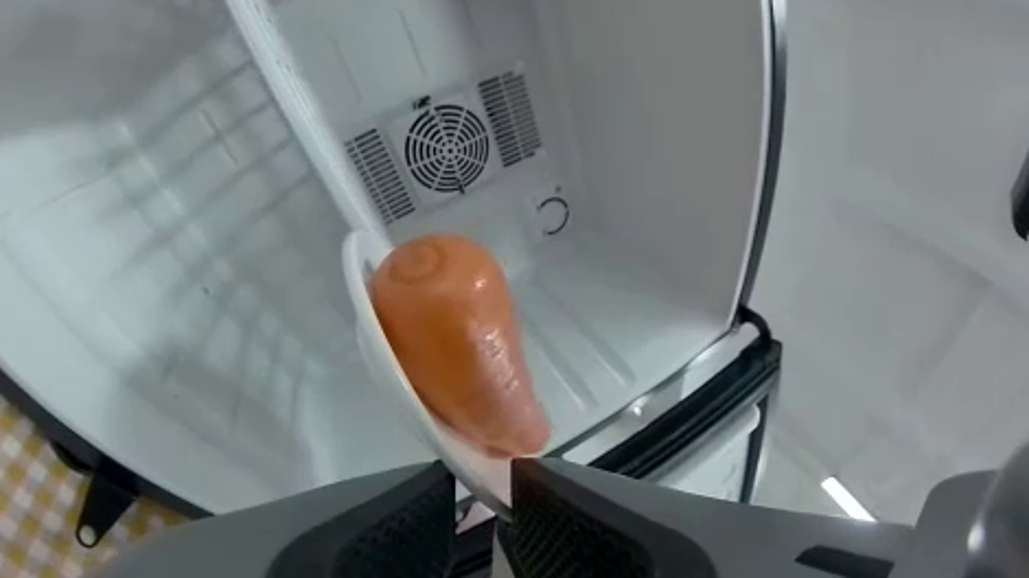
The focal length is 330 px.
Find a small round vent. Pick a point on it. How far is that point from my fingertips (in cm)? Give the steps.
Where the fingertips would meet: at (498, 452), depth ≈ 11.0 cm
Small round vent: at (447, 145), depth ≈ 28.6 cm
Forward = object depth - fingertip depth = 28.6 - 11.0 = 17.6 cm
Right of the fingertips ≈ -3.4 cm
Down from the fingertips ≈ -19.5 cm
Straight-line distance = √(forward² + right² + down²) = √(17.6² + (-3.4)² + (-19.5)²) = 26.5 cm
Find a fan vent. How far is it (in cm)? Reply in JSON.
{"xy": [504, 93], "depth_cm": 28.4}
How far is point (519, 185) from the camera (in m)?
0.343
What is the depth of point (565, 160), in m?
0.343
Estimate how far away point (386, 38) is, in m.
0.225
